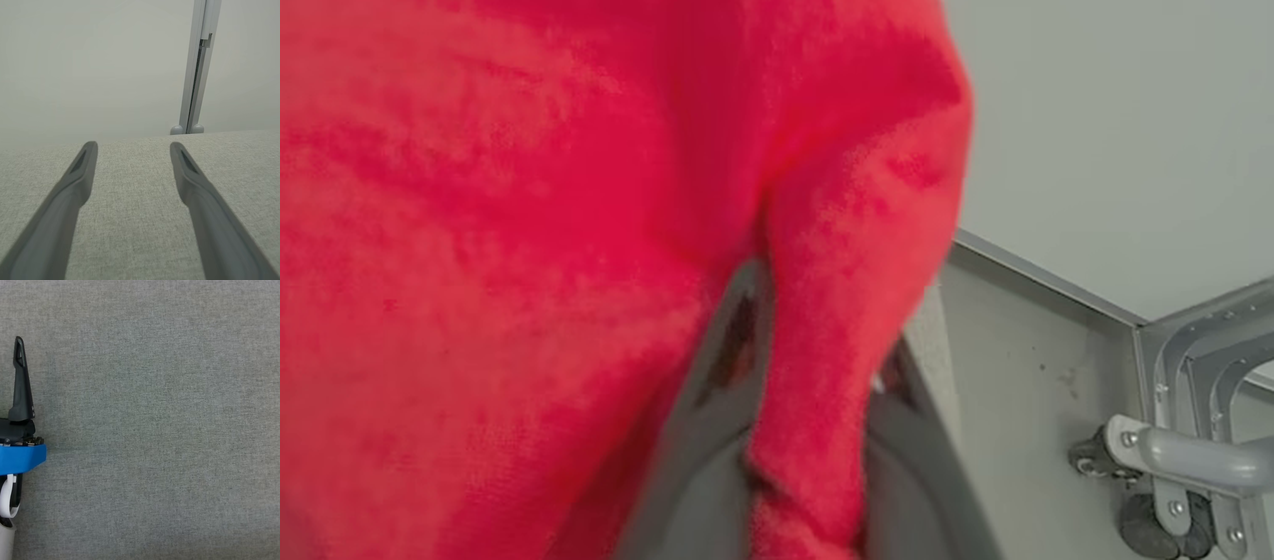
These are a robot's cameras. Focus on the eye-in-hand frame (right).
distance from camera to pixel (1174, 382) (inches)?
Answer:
30.5 inches.
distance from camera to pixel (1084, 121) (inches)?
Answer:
25.3 inches.
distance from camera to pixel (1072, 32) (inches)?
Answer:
22.5 inches.
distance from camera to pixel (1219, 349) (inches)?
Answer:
29.8 inches.
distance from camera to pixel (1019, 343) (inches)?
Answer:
29.8 inches.
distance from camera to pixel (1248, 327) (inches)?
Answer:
29.2 inches.
